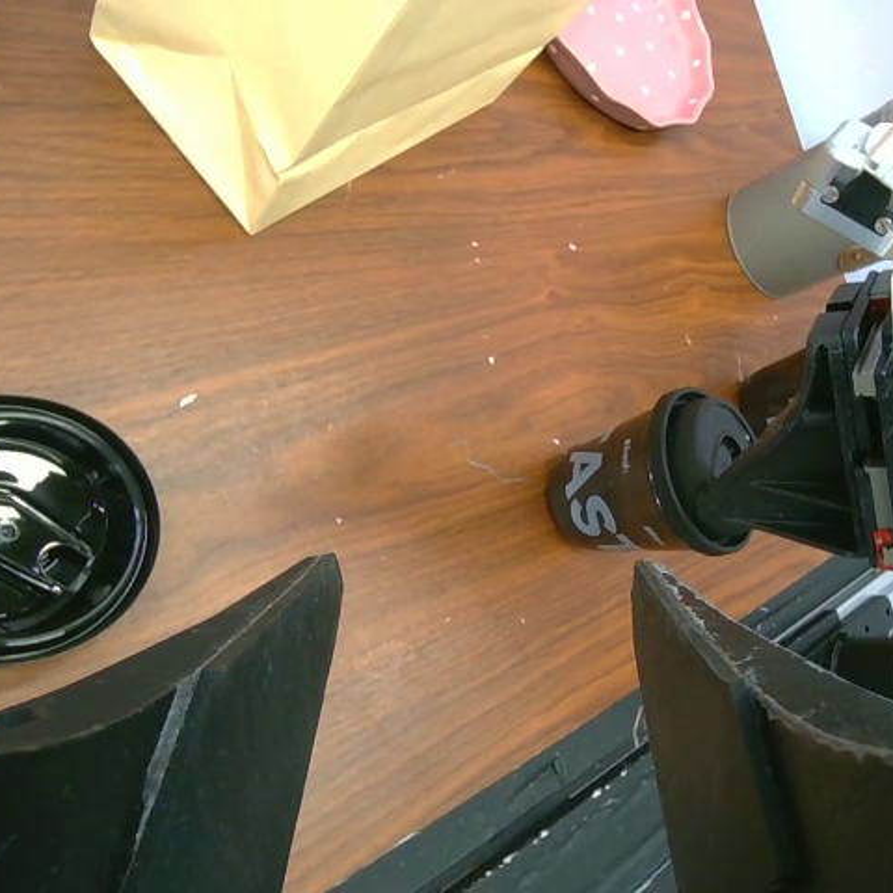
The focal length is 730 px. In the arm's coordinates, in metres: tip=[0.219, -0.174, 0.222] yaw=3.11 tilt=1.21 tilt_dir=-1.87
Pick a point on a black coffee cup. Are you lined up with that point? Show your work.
Black coffee cup: pixel (626, 488)
Where the gripper would land, going straight down: (220, 618)
Offset right in the image ≈ 0.173 m
Offset up in the image ≈ 0.067 m
Image right, in the arm's axes = (cos(yaw), sin(yaw)) = (cos(3.11), sin(3.11)) = (-1.000, 0.032)
Image up, in the arm's axes = (-sin(yaw), cos(yaw)) = (-0.032, -1.000)
Move = offset right × image right + offset up × image up = 0.173 × (-1.000, 0.032) + 0.067 × (-0.032, -1.000) = (-0.175, -0.061) m
Goal = tip + move = (0.219, -0.174) + (-0.175, -0.061) = (0.044, -0.235) m
Distance to move = √((-0.175)² + (-0.061)²) = 0.185 m
Lined up (within 0.02 m)? 0.185 ≥ 0.02, so no
